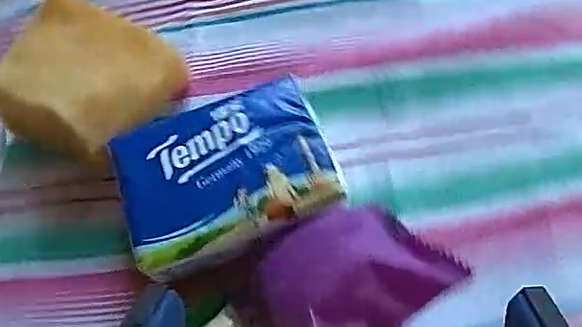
the blue Tempo tissue pack at (232, 173) grip opening (metres) ... 0.07
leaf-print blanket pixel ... Not in view.
